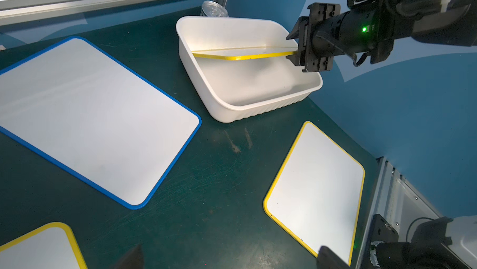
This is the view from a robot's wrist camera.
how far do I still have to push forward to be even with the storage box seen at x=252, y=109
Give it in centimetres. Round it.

29

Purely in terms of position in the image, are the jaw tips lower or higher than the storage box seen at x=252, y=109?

lower

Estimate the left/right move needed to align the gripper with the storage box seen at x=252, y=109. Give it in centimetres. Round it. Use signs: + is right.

5

